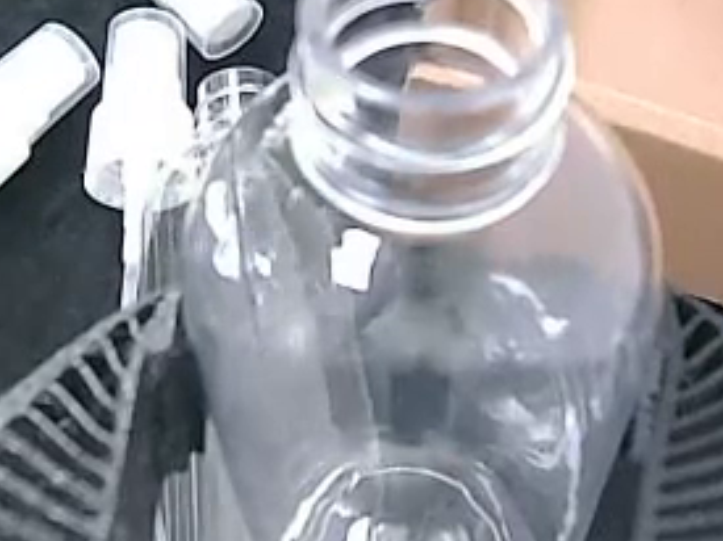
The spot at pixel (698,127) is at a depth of 22 cm.
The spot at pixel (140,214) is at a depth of 25 cm.
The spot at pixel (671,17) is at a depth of 30 cm.
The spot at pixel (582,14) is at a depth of 29 cm.
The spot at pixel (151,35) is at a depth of 27 cm.
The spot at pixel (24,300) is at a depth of 25 cm.
